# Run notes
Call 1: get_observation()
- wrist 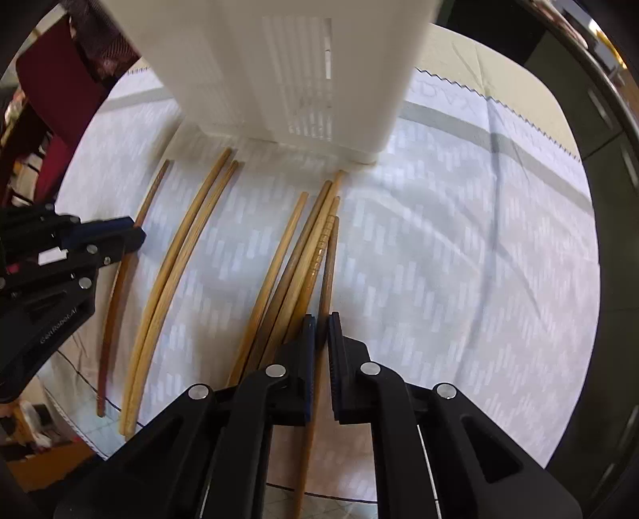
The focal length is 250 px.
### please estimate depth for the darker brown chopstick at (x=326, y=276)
13 centimetres

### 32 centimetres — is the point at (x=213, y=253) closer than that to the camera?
Yep

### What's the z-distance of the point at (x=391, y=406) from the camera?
6 centimetres

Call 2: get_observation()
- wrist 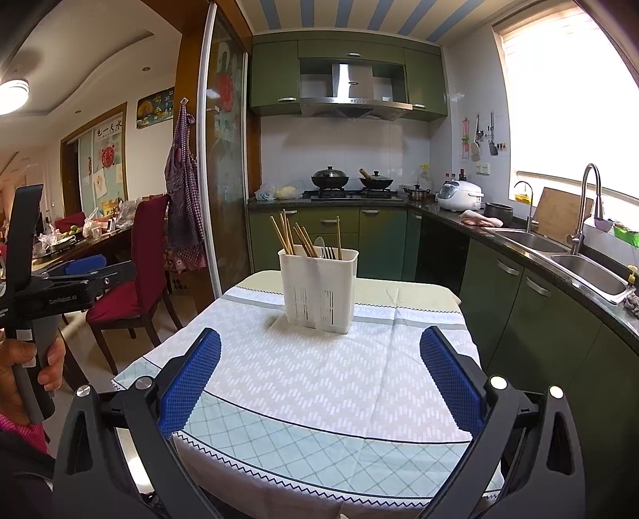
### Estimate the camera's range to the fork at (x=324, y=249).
48 centimetres

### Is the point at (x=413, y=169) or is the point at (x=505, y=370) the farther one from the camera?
The point at (x=413, y=169)

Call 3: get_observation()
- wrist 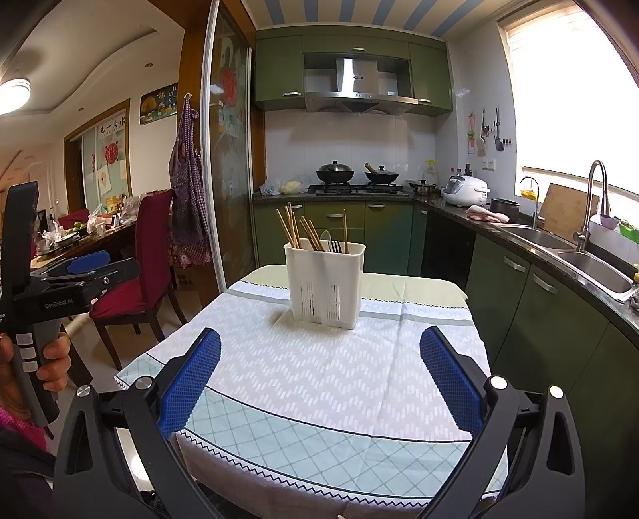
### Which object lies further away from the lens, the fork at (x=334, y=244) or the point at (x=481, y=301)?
The point at (x=481, y=301)

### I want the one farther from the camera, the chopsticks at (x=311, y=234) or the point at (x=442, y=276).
The point at (x=442, y=276)

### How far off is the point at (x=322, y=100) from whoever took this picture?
172 centimetres

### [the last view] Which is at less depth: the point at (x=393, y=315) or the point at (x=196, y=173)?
The point at (x=393, y=315)

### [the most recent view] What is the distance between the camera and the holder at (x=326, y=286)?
45 centimetres

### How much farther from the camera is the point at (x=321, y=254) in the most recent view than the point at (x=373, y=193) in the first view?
28 centimetres

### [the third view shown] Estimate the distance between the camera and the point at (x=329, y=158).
223 centimetres

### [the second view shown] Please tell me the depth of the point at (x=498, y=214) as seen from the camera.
110 centimetres

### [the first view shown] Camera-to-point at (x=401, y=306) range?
13 centimetres

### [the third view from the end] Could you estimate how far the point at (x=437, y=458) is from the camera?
5 centimetres

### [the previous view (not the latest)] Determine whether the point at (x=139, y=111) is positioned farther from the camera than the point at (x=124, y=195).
Nope

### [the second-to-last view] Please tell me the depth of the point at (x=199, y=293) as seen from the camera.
154 centimetres

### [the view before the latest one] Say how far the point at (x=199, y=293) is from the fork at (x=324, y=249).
136 centimetres

